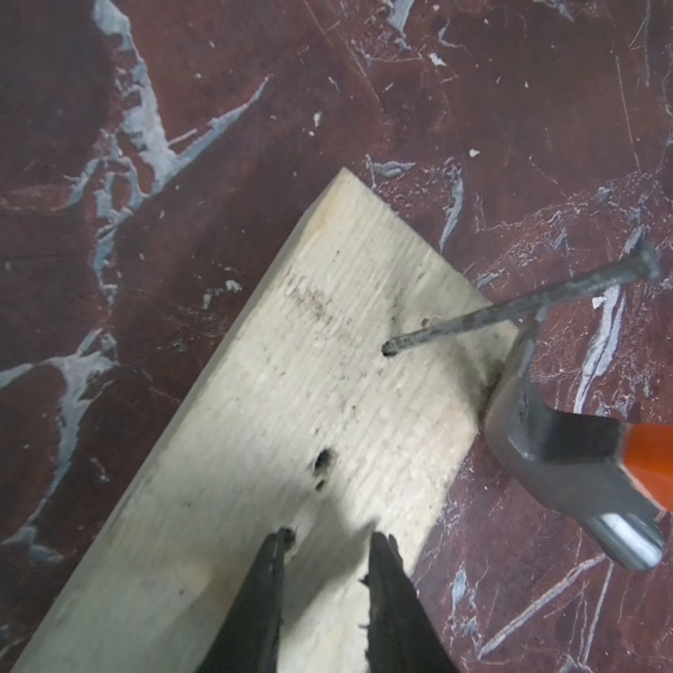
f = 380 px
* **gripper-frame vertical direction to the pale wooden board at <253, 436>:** up
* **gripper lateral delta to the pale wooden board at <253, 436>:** left: 2 centimetres
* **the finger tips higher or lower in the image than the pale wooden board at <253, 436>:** lower
